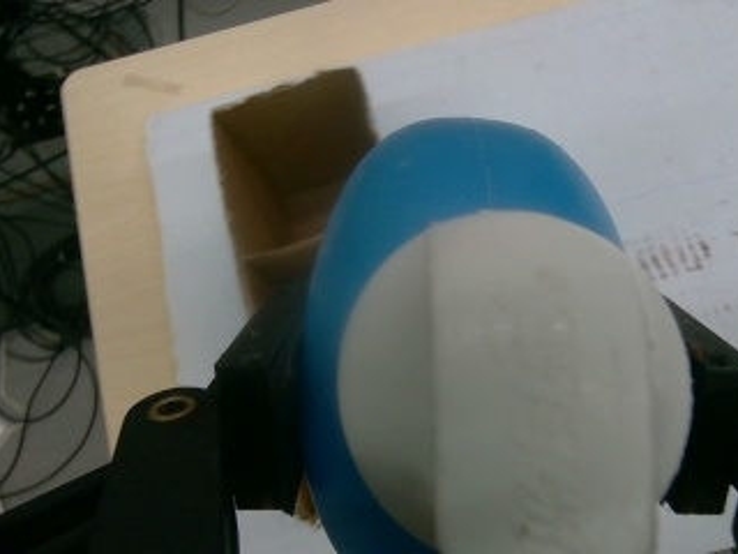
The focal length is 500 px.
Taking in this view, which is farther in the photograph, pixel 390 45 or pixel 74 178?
pixel 74 178

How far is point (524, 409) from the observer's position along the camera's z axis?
0.05 metres

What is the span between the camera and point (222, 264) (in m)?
0.49

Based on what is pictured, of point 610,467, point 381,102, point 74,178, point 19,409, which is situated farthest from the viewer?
point 19,409

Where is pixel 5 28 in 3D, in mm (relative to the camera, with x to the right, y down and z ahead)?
(-897, -616, 1318)

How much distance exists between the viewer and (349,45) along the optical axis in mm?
512

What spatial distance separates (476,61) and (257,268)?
0.32 metres

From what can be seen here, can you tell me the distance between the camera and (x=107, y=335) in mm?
505

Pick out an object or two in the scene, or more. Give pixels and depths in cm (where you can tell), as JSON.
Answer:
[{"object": "bottle", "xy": [464, 197]}, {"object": "white cap", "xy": [510, 370], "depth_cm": 5.3}]

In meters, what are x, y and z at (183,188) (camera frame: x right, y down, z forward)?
(-0.181, -0.087, 0.508)

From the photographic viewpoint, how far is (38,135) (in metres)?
1.28

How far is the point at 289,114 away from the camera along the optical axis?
13.56 inches

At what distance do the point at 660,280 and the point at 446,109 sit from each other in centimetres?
25.0

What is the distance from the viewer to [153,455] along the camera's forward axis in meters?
0.06

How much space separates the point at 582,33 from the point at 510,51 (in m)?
0.07

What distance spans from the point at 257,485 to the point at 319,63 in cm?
50.3

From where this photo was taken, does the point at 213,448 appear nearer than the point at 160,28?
Yes

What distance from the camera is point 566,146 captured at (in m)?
0.45
